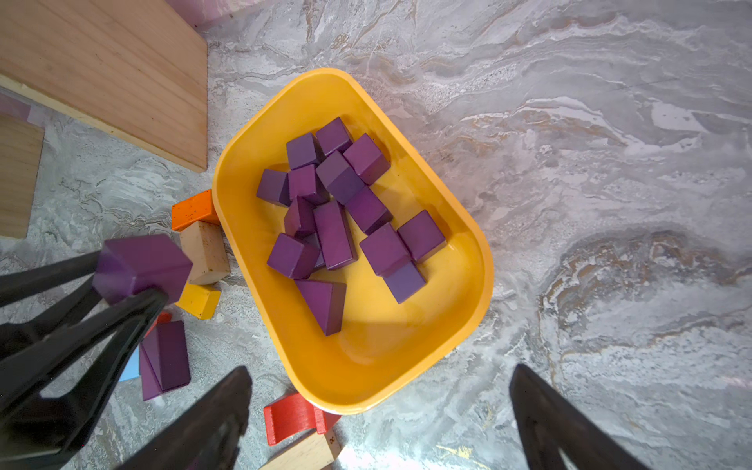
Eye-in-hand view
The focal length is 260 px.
The gap from the gripper tips to the tan block at (x=202, y=243) is around 27 cm.
Expressed in the hand's own frame, the displacement to the red block at (x=291, y=415) is 8 cm left, 15 cm down and 8 cm forward.
